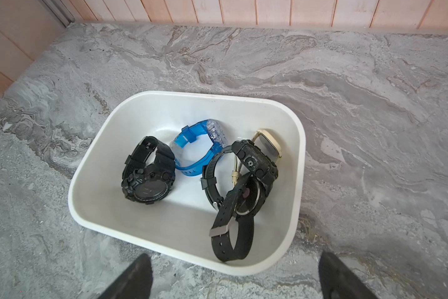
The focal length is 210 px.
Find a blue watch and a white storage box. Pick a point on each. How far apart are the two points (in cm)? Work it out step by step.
Blue watch: pixel (207, 126), depth: about 27.1 cm
White storage box: pixel (169, 225), depth: about 25.3 cm
Offset across the image: about 12.0 cm
Depth offset = 27.1 - 25.3 = 1.8 cm
Distance = sqrt(offset across the image^2 + depth offset^2) = sqrt(12.0^2 + 1.8^2) = 12.1 cm
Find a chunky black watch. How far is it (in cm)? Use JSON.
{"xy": [147, 183], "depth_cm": 24.0}
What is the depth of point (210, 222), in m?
0.247
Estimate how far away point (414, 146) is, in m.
0.249
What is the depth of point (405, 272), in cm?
19.7
